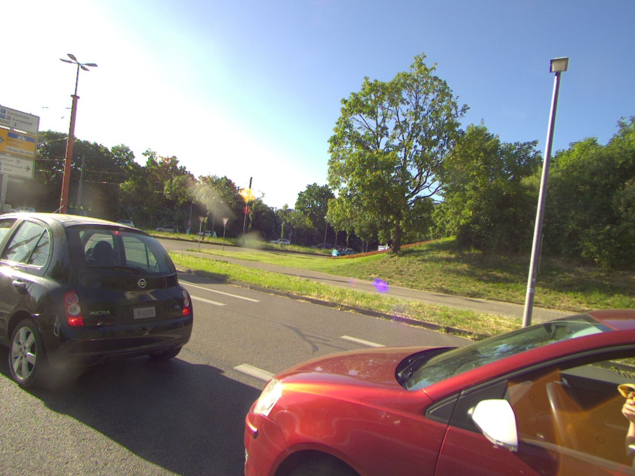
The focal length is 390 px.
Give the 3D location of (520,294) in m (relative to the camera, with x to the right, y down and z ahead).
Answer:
(8.09, 2.17, 16.05)

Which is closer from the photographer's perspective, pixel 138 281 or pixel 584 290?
pixel 138 281

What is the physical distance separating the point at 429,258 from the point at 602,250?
7.63m

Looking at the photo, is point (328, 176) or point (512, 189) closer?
point (512, 189)

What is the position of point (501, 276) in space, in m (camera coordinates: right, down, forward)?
(8.36, 1.68, 18.29)

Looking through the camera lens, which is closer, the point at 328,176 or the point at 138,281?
the point at 138,281

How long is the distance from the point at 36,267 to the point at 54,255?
29.5 inches

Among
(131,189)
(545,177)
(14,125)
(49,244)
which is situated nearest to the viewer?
(49,244)

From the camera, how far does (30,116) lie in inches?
787

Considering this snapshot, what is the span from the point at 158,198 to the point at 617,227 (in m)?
70.1

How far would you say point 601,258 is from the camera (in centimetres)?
1730

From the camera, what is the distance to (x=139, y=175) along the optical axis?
236 feet

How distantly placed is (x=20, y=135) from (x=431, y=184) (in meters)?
23.4

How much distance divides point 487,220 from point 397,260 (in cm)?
544

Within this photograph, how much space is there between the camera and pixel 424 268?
2087 centimetres

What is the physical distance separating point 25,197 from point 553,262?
74.4m

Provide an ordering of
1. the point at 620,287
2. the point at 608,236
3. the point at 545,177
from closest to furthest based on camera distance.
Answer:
the point at 545,177 < the point at 620,287 < the point at 608,236

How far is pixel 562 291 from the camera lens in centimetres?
1597

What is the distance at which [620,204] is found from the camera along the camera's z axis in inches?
709

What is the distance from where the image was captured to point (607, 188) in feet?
66.0

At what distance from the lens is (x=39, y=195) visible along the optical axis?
60.1m

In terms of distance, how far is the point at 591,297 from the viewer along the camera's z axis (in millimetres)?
15307

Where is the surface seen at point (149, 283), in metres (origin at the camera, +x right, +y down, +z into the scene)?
(-1.71, 0.44, 3.90)
